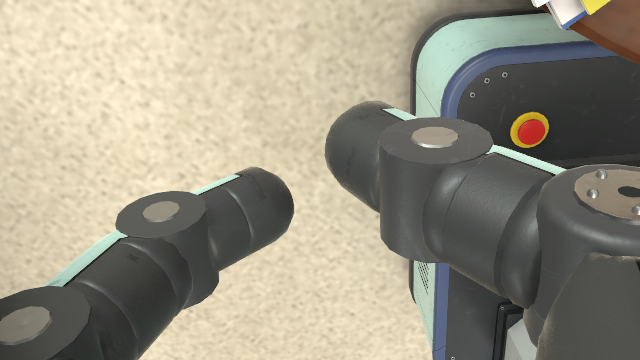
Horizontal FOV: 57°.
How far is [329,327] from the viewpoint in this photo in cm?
119.7

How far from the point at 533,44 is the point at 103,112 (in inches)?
25.86

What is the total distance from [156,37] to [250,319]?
0.575m

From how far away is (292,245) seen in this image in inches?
43.25

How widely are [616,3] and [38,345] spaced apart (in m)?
0.439

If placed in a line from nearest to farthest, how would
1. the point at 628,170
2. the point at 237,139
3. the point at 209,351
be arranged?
the point at 628,170 < the point at 237,139 < the point at 209,351

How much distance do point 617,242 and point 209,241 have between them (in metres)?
0.088

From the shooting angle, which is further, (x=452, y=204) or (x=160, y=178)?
(x=160, y=178)

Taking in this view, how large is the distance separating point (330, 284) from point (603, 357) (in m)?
1.092

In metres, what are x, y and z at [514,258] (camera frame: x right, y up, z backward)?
(0.033, -0.014, -0.102)

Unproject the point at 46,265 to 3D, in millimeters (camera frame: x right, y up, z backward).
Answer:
(-502, -157, -1086)

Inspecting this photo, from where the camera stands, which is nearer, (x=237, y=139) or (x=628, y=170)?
(x=628, y=170)

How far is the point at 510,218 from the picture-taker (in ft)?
0.338

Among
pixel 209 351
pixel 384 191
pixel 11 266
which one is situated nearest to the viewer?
pixel 384 191

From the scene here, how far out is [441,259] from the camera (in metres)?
0.121

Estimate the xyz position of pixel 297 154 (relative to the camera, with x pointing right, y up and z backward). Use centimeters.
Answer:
(-3.9, 4.4, -101.2)

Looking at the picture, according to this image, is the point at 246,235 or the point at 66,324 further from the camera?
the point at 246,235

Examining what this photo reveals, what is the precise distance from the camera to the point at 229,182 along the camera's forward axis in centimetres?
15.1

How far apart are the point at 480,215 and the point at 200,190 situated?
73 mm

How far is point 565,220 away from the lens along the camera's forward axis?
0.300ft

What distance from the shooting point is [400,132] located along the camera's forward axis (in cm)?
12.9

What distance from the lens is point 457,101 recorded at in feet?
2.319

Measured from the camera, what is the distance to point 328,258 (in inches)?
43.99
